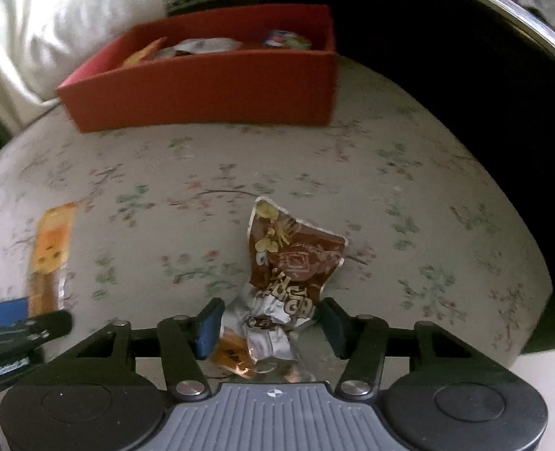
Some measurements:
The crumpled brown wrapper located at x=286, y=272 vs the red box located at x=208, y=91, which is nearer the lens? The crumpled brown wrapper.
What's the length of the vector from the red box located at x=208, y=91 to the spot at pixel x=103, y=157? Approximately 12.0 centimeters.
In terms of depth, which comes first from the camera: the spot at pixel x=178, y=12 or the spot at pixel x=383, y=310? The spot at pixel x=383, y=310.
How far is the spot at pixel x=294, y=231 from me, looking through this camera? Approximately 14.2 centimeters.
Depth reading at the spot at pixel x=103, y=157? Approximately 22.5 centimeters.
Which one is farther, camera-wise: the spot at pixel x=252, y=250 or the spot at pixel x=277, y=173? The spot at pixel x=277, y=173.
is the camera less than 30 centimeters away from the spot at pixel x=432, y=249
Reply YES or NO. YES.
How far would I have to move to get from the crumpled brown wrapper located at x=286, y=272 to the spot at pixel x=432, y=249 in a straight line? Approximately 10.9 centimeters.
